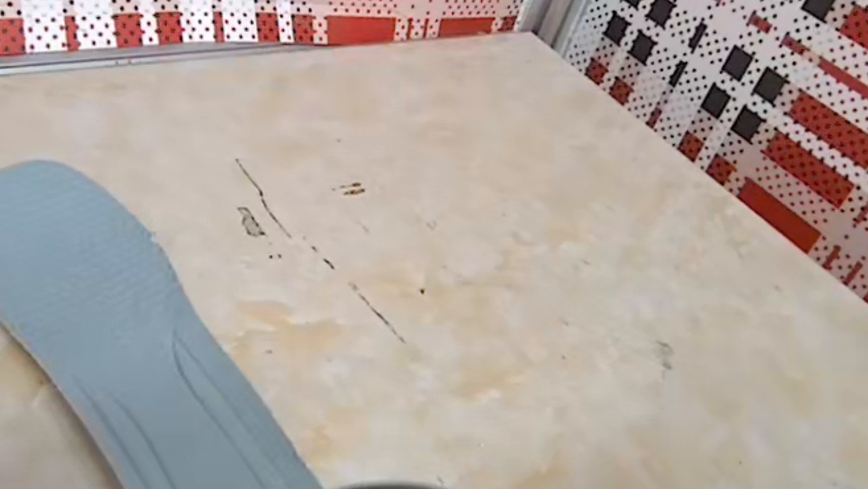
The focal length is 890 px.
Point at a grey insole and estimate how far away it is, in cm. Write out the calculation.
Position in the image: (86, 292)
Endpoints: (74, 410), (200, 321)
Size in pixels = √((200 − 74)² + (410 − 321)²) = 154 px
True size ≈ 6.5 cm
Distance = focal length × true size / size in pixels = 890 × 6.5 / 154 = 37.6 cm
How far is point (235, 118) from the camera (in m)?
0.537
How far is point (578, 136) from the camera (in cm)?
64.8
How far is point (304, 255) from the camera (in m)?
0.457
